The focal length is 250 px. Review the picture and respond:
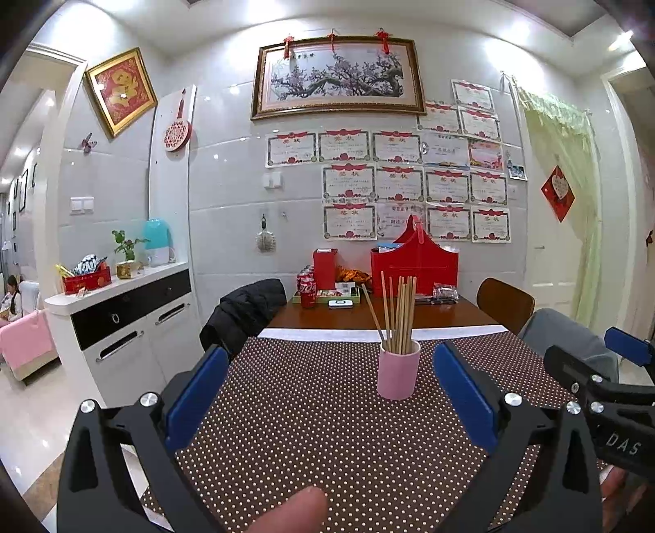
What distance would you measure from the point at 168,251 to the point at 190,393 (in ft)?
5.127

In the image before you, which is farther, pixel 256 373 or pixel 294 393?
pixel 256 373

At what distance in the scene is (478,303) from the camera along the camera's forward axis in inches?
44.79

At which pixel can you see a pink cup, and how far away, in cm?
(397, 371), 43.9 cm

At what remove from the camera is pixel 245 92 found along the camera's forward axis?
1156mm

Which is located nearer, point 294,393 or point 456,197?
point 294,393

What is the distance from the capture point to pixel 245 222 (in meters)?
1.322

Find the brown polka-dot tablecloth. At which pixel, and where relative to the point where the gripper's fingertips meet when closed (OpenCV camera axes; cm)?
(310,430), offset (-3.2, 23.7, 25.3)

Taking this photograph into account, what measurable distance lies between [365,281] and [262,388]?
807 millimetres

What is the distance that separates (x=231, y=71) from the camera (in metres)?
1.122

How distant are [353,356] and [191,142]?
150.7 centimetres

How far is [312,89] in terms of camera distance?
112.6cm

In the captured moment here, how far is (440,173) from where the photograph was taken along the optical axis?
1.184 metres

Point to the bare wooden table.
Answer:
[368,315]

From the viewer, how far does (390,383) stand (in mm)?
450

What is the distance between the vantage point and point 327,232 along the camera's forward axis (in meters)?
1.300

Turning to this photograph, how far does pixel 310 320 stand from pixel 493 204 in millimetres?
1192

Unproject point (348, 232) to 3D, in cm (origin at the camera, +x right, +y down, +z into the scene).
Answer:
(9.6, -22.0, 129.1)

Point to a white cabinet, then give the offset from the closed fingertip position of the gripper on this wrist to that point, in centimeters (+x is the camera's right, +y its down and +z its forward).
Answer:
(125, 332), offset (-90.8, 22.1, 69.7)

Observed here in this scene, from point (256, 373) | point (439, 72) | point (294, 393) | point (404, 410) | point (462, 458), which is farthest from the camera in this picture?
point (439, 72)

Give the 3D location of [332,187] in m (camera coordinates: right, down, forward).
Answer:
(0.014, -0.450, 1.250)
